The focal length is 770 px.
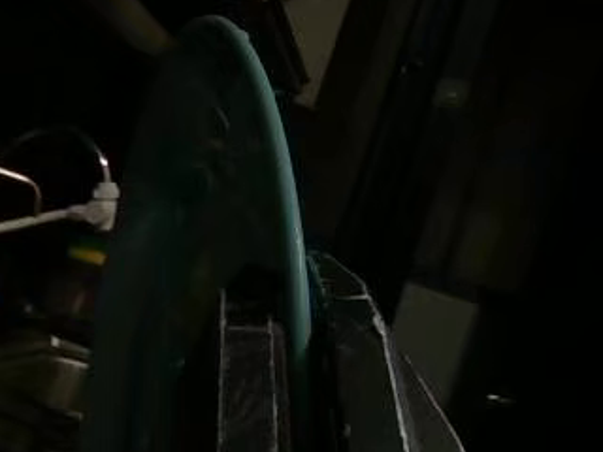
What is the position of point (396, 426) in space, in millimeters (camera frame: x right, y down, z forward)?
(9, 18, 72)

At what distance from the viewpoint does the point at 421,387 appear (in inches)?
3.12

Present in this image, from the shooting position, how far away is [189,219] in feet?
0.576

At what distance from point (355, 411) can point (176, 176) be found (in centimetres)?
12.5

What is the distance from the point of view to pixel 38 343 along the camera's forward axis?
96.4 cm

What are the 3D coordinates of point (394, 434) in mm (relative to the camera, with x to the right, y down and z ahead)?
(8, 19, 72)

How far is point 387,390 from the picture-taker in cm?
7.5

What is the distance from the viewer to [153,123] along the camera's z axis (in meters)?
0.208

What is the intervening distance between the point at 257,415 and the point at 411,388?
0.055 feet

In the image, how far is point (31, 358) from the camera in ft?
3.038

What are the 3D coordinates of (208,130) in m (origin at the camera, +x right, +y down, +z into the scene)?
(-0.021, -0.021, 0.168)

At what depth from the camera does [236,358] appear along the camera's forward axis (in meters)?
0.077

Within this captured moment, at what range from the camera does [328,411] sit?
0.076m

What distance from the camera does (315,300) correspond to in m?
0.088
